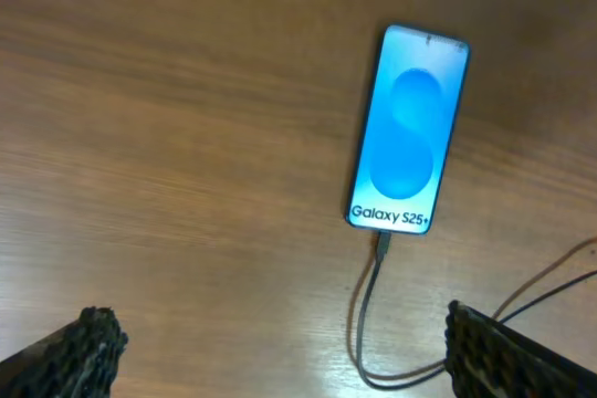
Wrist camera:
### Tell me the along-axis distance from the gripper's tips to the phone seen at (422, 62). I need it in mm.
In the gripper's forward direction, the gap from the tips to the phone seen at (422, 62) measures 224 mm.

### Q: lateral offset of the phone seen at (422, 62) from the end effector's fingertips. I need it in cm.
To line the gripper up with the phone seen at (422, 62), it needs to move 10.5 cm to the right.

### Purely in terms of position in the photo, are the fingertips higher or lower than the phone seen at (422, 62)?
The fingertips are lower in the photo.

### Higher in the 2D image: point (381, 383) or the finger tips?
The finger tips are higher in the 2D image.

